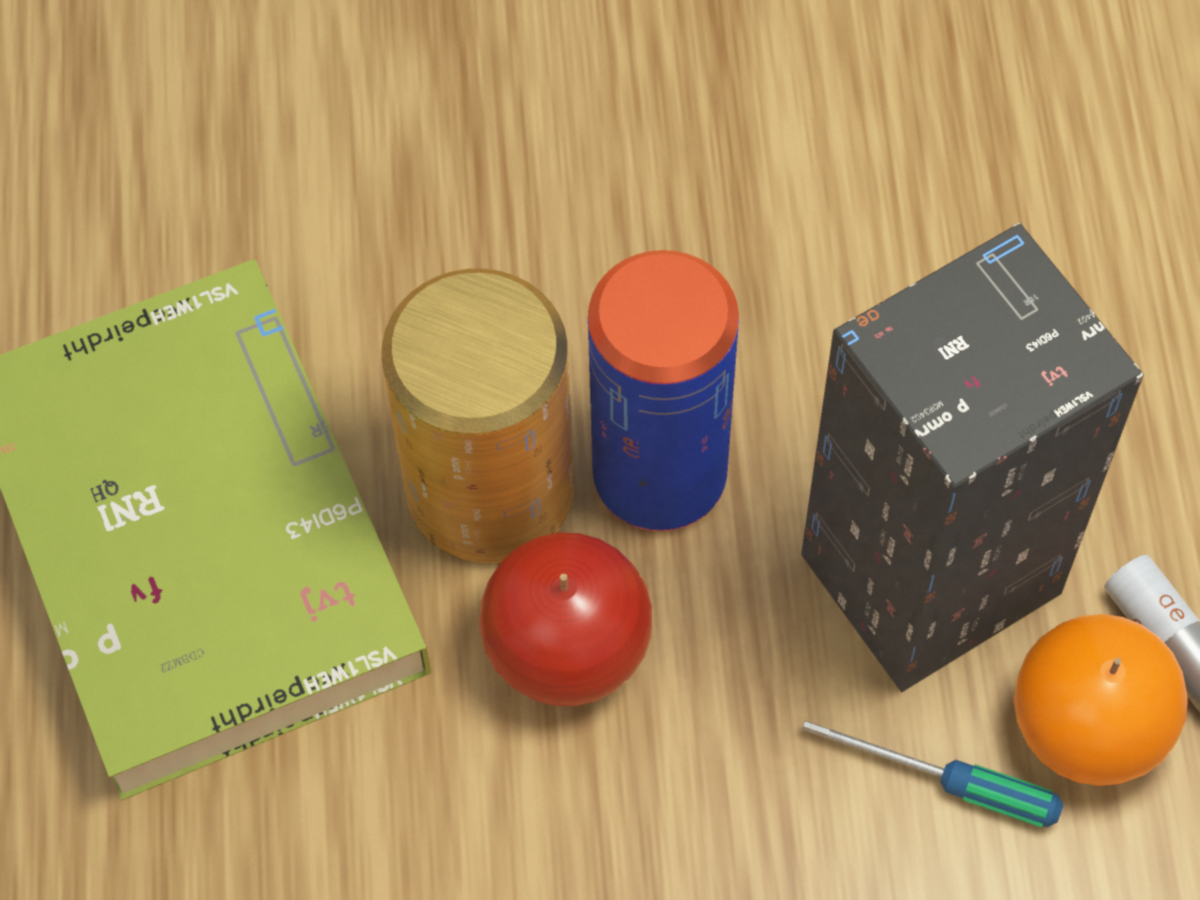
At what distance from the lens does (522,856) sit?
98.4 centimetres

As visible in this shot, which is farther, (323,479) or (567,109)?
(567,109)

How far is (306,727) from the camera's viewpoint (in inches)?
39.64

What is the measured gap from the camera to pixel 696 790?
0.994 metres

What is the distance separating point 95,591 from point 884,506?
11.90 inches

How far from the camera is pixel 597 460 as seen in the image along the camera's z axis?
1.015m

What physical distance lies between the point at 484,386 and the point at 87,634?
0.614ft

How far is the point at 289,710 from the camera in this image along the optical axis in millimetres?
994

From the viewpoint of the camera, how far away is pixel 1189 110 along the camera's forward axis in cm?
112.2

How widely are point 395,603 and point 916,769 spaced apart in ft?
0.669

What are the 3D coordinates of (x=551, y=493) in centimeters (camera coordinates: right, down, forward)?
(-1.8, 1.6, 100.1)

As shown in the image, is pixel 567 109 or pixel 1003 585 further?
pixel 567 109

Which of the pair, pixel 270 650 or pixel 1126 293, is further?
pixel 1126 293

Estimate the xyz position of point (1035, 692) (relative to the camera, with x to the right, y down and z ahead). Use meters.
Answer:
(0.157, 0.087, 0.962)

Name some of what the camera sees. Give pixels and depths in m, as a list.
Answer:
- can (661,387): 0.926 m

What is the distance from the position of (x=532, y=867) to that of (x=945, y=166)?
34.5cm

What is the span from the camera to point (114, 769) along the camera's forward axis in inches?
38.26

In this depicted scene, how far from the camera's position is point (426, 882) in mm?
980
